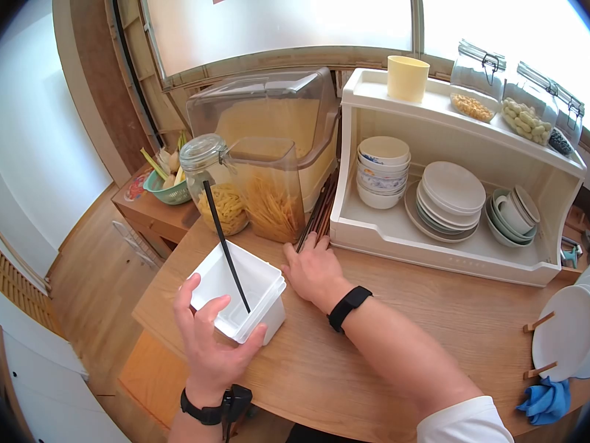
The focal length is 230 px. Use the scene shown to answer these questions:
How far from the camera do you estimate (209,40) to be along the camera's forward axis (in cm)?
84.2

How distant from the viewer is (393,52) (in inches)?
15.06

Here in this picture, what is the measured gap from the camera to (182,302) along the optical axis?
0.23 m

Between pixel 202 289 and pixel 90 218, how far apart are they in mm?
2391

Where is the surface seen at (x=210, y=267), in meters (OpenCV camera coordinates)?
(-0.111, 0.060, 0.280)

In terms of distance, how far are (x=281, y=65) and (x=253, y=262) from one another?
51.5cm

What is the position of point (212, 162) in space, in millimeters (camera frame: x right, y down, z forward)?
(-148, -106, 379)

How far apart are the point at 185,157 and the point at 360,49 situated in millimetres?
456

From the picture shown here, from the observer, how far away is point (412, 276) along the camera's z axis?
375mm

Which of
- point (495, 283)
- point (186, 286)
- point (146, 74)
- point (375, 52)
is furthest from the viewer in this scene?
point (146, 74)

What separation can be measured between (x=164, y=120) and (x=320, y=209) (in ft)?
3.75

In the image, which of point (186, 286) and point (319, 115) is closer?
point (186, 286)

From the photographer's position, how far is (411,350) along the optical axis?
18.7cm

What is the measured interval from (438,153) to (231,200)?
0.50 m

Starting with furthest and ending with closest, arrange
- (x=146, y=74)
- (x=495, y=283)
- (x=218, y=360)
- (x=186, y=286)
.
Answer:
(x=146, y=74), (x=495, y=283), (x=186, y=286), (x=218, y=360)

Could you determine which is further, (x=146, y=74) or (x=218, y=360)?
(x=146, y=74)

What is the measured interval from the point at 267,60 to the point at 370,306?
623 millimetres

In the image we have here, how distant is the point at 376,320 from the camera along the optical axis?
23.5 cm

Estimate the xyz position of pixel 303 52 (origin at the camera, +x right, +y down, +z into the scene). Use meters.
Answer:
(0.021, -0.426, 0.461)

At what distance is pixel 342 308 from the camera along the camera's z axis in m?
0.27

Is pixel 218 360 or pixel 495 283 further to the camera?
pixel 495 283

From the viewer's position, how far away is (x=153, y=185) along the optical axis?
77.6 cm

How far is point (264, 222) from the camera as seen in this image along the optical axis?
44.5 centimetres
